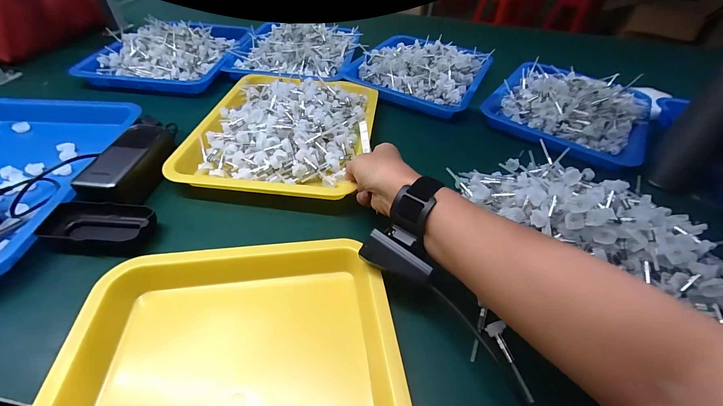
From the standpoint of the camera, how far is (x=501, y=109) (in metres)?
0.61

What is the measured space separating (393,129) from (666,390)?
60.3cm

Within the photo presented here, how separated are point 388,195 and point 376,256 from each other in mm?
60

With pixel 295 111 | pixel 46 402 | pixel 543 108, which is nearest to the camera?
pixel 46 402

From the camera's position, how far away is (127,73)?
59.4cm

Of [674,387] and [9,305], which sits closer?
[674,387]

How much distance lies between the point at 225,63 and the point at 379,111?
33.2 cm

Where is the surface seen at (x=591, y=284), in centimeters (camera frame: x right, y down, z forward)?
(13.9, 5.0, 18.9)

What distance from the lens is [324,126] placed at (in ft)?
1.56

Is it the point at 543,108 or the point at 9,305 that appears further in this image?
the point at 543,108

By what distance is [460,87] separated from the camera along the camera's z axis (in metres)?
0.64

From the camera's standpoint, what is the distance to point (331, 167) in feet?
1.41

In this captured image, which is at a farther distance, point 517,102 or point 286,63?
point 286,63

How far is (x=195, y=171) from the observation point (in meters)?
0.42

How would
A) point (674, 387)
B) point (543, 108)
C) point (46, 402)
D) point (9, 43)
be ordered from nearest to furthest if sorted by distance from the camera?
point (674, 387) → point (46, 402) → point (543, 108) → point (9, 43)

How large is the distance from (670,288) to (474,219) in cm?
24.5

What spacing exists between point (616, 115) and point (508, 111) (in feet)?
0.58

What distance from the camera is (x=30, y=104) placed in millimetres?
521

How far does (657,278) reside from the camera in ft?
1.11

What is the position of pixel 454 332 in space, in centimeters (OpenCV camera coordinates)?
(8.9, 12.5, 30.1)

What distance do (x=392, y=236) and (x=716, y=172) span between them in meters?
0.51

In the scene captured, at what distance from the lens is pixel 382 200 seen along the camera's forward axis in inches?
12.43

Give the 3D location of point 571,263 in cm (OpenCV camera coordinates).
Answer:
(13.7, 4.0, 20.4)
